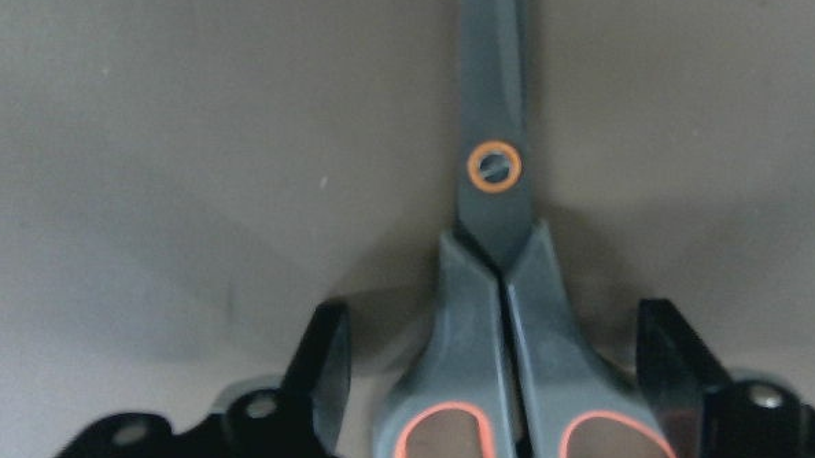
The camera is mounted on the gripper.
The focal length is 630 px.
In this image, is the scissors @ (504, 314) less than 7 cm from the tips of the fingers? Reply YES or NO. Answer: YES
